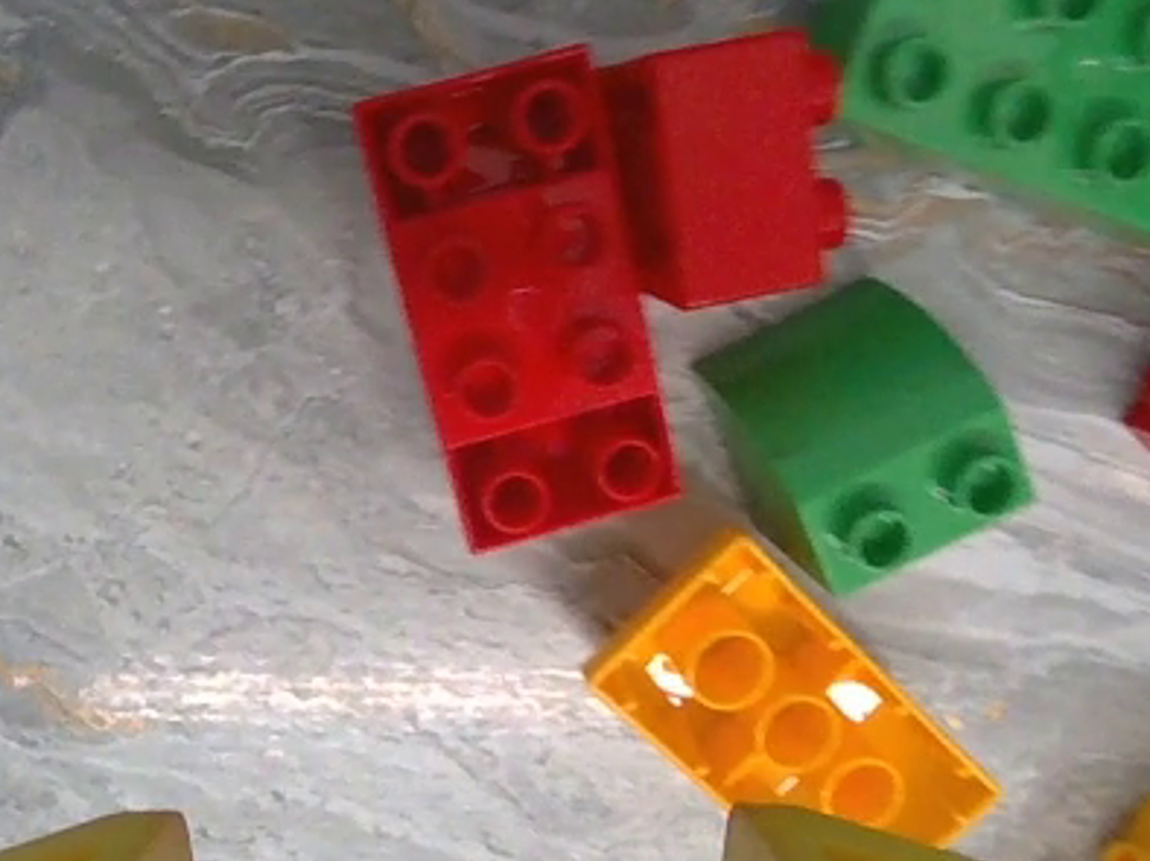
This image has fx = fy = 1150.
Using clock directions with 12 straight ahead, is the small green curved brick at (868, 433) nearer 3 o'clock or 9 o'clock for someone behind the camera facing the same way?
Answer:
3 o'clock.
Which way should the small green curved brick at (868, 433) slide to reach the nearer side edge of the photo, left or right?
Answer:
Right.
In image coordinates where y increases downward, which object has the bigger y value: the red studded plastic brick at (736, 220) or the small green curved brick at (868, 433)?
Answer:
The small green curved brick.
